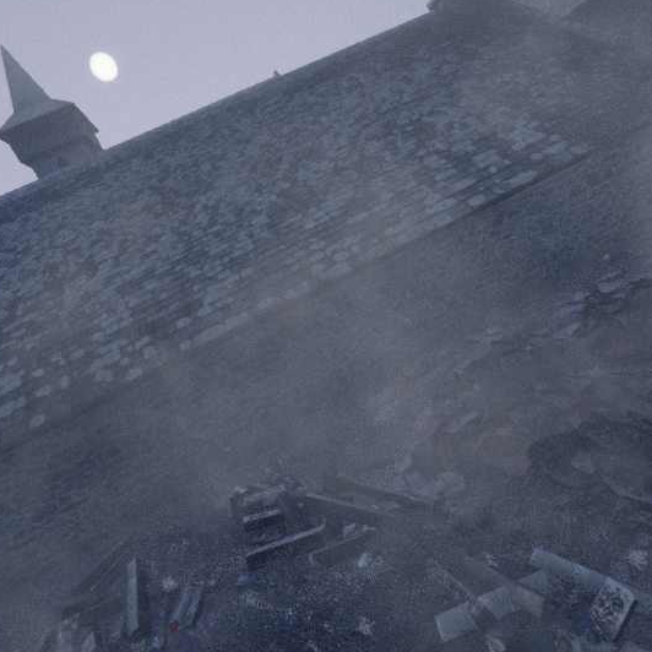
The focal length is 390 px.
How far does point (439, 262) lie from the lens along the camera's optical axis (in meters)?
9.30

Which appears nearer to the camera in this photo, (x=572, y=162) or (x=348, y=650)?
(x=348, y=650)

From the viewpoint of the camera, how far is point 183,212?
34.5 feet

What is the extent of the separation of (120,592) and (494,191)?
420 inches

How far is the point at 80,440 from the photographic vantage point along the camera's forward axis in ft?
26.3

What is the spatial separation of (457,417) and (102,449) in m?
7.14

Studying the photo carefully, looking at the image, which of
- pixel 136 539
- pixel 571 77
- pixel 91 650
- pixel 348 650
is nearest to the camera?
pixel 348 650

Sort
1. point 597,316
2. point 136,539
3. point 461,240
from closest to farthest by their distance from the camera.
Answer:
1. point 597,316
2. point 136,539
3. point 461,240

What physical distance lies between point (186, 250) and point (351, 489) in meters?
6.90

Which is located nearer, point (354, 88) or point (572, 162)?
point (572, 162)

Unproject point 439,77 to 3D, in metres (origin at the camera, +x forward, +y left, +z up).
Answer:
(12.13, -3.51, 7.72)

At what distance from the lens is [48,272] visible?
1014cm

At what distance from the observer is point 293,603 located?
14.8ft

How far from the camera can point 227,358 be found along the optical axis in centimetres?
847

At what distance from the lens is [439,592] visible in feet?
13.8

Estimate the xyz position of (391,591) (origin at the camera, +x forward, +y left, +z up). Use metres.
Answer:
(4.36, -0.71, -2.89)

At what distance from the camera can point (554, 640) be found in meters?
3.01

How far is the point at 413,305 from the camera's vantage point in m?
9.32

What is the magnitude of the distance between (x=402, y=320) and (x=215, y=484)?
5.55 m

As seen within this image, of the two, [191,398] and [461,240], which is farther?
[461,240]

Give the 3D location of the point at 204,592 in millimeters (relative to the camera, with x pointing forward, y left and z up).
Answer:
(5811, 1804, -3920)

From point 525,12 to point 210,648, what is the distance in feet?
60.9

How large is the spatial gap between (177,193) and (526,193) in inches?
365
